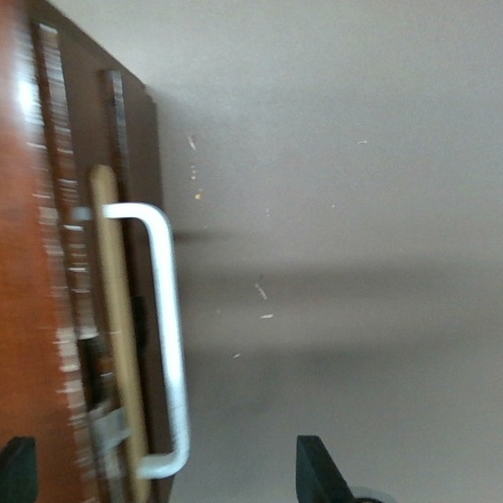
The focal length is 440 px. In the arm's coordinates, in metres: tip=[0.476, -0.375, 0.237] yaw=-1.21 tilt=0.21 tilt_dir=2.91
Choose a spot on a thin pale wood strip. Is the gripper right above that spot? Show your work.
Thin pale wood strip: at (118, 342)
Going straight down, the gripper lands at: (213, 278)
Error right in the image: about -0.038 m
Error up in the image: about 0.010 m (measured parallel to the ground, though from here the point appears below the landing spot)
Image right, in the arm's axes = (cos(yaw), sin(yaw)) = (cos(-1.21), sin(-1.21)) = (0.353, -0.936)
Image up, in the arm's axes = (-sin(yaw), cos(yaw)) = (0.936, 0.353)
Move = error right * image right + error up * image up = -0.038 * (0.353, -0.936) + 0.010 * (0.936, 0.353) = (-0.004, 0.039) m
Goal = tip + move = (0.476, -0.375) + (-0.004, 0.039) = (0.472, -0.336) m
Length of the move = sqrt((-0.004)^2 + 0.039^2) = 0.039 m
Lined up (within 0.02 m)? 0.039 >= 0.02, so no
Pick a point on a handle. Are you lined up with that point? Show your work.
Handle: at (169, 333)
Going straight down, the gripper lands at: (213, 278)
Error right in the image: about -0.013 m
Error up in the image: about 0.010 m (measured parallel to the ground, though from here the point appears below the landing spot)
Image right, in the arm's axes = (cos(yaw), sin(yaw)) = (cos(-1.21), sin(-1.21)) = (0.353, -0.936)
Image up, in the arm's axes = (-sin(yaw), cos(yaw)) = (0.936, 0.353)
Move = error right * image right + error up * image up = -0.013 * (0.353, -0.936) + 0.010 * (0.936, 0.353) = (0.005, 0.016) m
Goal = tip + move = (0.476, -0.375) + (0.005, 0.016) = (0.481, -0.359) m
Length of the move = sqrt(0.005^2 + 0.016^2) = 0.017 m
Lined up (within 0.02 m)? 0.017 < 0.02, so yes
